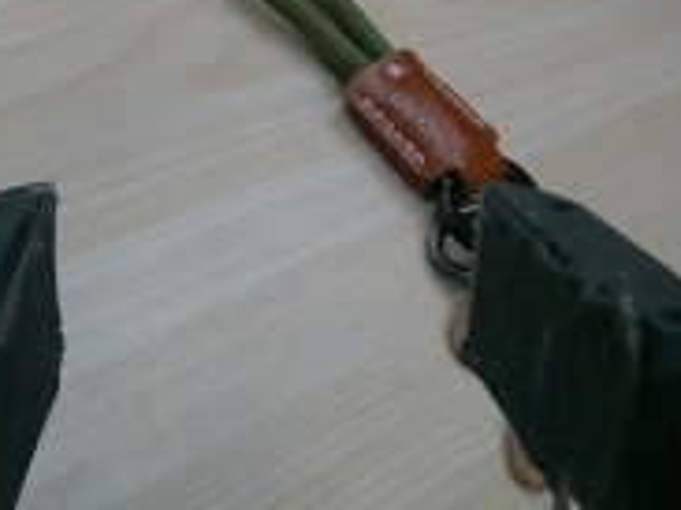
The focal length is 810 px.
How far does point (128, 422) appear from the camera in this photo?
0.491ft

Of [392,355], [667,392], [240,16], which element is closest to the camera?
[667,392]

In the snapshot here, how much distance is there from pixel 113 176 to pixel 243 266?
3.5 centimetres

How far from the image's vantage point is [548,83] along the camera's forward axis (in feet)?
0.757

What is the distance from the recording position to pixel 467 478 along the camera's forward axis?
166mm

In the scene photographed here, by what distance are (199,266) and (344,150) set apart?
1.95 inches

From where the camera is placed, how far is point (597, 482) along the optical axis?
0.082m

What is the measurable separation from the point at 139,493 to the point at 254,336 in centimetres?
3.8

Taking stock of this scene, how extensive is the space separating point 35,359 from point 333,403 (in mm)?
88

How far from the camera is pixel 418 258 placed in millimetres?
188

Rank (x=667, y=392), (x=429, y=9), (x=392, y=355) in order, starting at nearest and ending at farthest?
(x=667, y=392), (x=392, y=355), (x=429, y=9)

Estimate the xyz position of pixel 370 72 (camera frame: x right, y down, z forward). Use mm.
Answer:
(7, -44, 197)

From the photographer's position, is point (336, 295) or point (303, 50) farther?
point (303, 50)

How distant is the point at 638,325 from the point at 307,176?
0.398 ft

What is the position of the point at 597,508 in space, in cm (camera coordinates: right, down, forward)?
(2.3, 2.3, 8.2)

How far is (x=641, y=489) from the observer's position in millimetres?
79

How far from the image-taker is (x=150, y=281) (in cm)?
16.5

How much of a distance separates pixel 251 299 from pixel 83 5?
0.295ft

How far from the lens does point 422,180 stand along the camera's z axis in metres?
0.191

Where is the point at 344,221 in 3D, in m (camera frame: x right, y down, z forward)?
(0.000, -0.008, 0.187)

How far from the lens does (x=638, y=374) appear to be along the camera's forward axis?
0.076 m

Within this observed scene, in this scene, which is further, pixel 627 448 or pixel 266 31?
pixel 266 31

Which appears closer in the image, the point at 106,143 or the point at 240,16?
the point at 106,143
